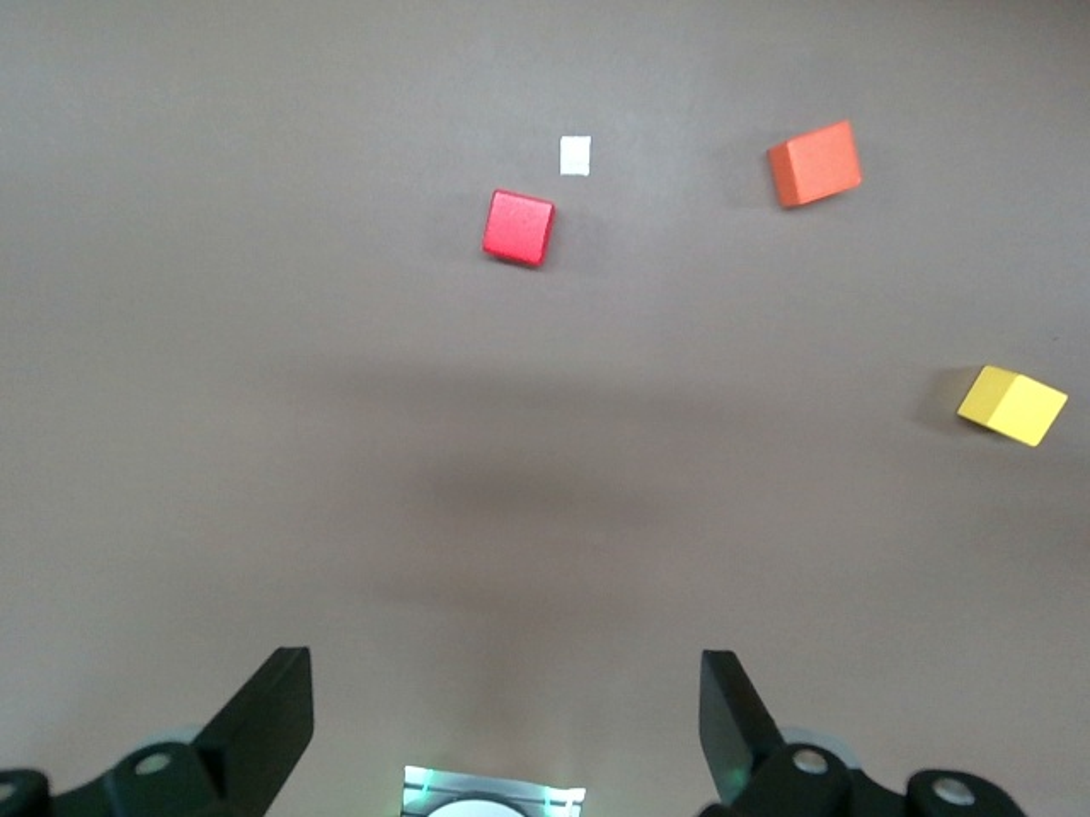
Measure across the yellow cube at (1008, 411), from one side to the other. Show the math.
Physical size ≈ 5.1 cm
Edge pixels: (999, 432), (1025, 376)
Apparent size = √((1025 - 999)² + (432 - 376)²) = 62 px
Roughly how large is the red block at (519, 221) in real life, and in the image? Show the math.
Physical size ≈ 5.1 cm
Edge pixels: (511, 258), (526, 196)
Apparent size = √((526 - 511)² + (258 - 196)²) = 64 px
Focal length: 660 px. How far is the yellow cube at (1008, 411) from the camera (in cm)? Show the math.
Depth = focal length × physical size / apparent size = 660 × 5.1 / 62 = 54.3 cm
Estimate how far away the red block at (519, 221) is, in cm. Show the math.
Depth = focal length × physical size / apparent size = 660 × 5.1 / 64 = 52.6 cm
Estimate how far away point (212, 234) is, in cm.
57.3
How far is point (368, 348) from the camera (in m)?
0.600
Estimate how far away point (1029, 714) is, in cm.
69.6
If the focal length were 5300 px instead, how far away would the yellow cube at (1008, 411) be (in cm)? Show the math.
Depth = focal length × physical size / apparent size = 5300 × 5.1 / 62 = 436.0 cm
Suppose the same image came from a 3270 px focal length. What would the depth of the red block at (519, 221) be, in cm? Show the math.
Depth = focal length × physical size / apparent size = 3270 × 5.1 / 64 = 260.6 cm
